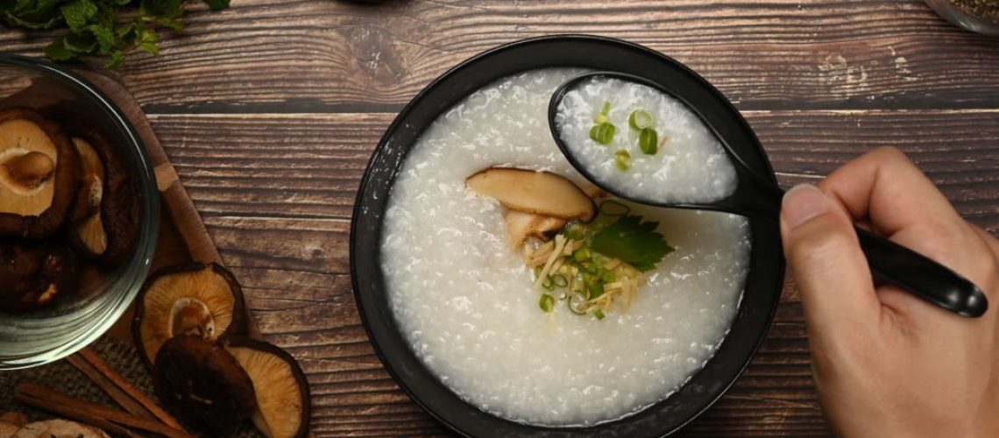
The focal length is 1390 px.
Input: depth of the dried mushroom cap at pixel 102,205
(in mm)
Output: 537 mm.
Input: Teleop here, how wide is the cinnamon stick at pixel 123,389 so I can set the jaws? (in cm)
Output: Probably around 1.0 cm.
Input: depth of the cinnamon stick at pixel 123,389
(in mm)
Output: About 560 mm from the camera.
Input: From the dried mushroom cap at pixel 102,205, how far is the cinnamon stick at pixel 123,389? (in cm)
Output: 7.7 cm
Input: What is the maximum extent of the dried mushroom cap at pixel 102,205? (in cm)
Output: About 5.2 cm.
